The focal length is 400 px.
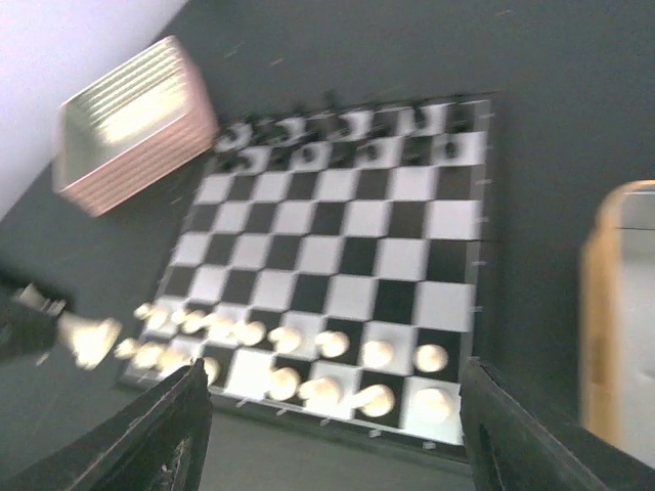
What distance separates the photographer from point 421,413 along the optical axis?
23.2cm

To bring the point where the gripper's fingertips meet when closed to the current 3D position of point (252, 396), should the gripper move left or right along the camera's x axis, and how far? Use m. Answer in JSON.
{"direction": "left", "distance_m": 0.051}

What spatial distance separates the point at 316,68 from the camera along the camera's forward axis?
0.441m

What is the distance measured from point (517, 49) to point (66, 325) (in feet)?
1.306

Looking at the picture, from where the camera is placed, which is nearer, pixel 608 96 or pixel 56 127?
pixel 608 96

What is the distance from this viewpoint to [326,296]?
28.8cm

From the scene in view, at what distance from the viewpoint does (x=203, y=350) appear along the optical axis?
30.4cm

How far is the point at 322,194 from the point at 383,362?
0.147 metres

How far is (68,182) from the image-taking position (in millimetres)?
445

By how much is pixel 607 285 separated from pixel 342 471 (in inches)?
7.23

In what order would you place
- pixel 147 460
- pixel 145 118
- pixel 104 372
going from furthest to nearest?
pixel 145 118
pixel 104 372
pixel 147 460

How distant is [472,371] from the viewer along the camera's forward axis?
0.087 metres

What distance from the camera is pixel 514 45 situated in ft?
1.177

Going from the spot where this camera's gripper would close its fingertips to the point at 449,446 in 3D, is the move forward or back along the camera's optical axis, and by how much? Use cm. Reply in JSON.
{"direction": "forward", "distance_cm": 12.5}

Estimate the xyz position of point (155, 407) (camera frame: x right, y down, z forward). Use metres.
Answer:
(-0.029, 0.028, 0.069)

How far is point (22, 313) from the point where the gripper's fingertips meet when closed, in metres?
0.120

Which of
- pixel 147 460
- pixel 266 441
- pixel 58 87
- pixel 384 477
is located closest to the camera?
pixel 147 460

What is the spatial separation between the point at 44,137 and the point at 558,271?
70.1cm

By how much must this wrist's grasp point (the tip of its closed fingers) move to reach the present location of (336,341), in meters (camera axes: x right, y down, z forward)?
(0.006, 0.029, 0.169)

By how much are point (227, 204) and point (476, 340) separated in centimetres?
24.0

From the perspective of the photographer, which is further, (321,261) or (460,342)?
(321,261)

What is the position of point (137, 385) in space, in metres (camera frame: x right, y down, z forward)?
(-0.146, 0.109, 0.312)

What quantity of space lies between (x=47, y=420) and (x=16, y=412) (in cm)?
4.2

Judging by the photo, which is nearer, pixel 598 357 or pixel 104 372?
pixel 598 357

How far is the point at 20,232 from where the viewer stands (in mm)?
497

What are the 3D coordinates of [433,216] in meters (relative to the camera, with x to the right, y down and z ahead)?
(0.080, -0.022, 0.289)

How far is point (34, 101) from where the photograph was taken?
0.581 m
